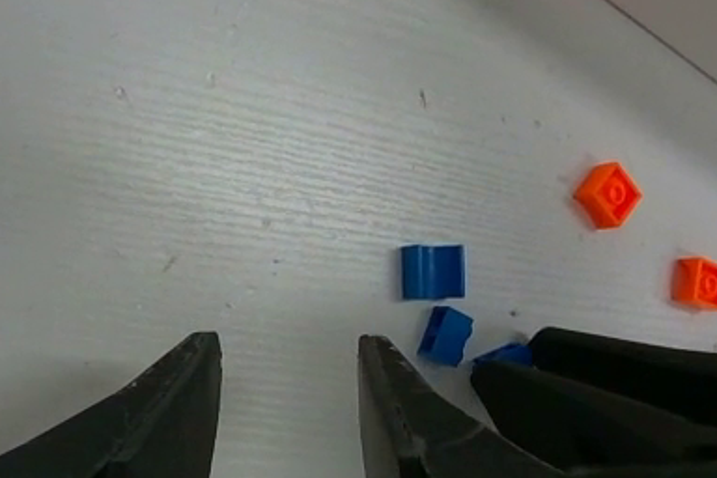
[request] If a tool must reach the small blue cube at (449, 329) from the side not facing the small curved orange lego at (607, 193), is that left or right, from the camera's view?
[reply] left
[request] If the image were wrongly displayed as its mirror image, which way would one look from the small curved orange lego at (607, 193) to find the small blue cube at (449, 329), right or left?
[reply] right
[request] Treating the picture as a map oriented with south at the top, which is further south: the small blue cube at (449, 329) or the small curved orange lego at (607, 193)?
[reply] the small curved orange lego
